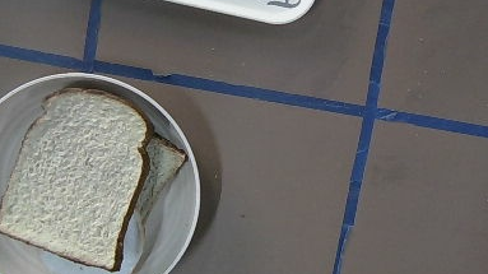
Determine whether the bread at (82, 165) is wider than 0.2 metres. Yes or no?
no
